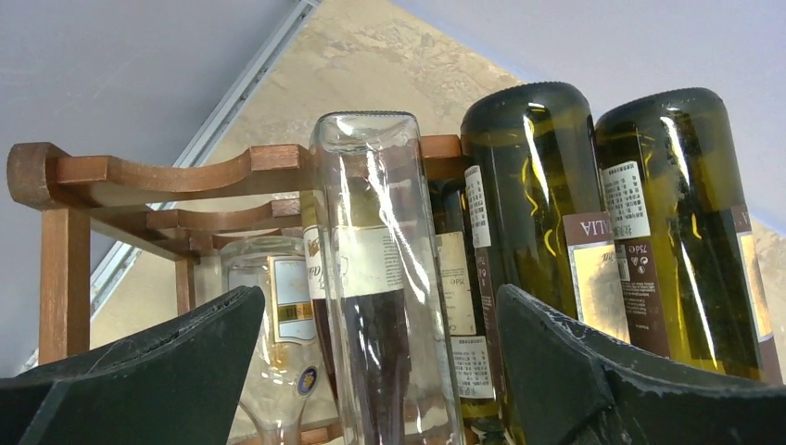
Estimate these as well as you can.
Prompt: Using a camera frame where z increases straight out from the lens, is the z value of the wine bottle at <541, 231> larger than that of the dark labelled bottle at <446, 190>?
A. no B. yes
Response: A.

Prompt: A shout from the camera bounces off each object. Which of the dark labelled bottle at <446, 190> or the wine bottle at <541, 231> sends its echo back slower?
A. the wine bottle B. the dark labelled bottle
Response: B.

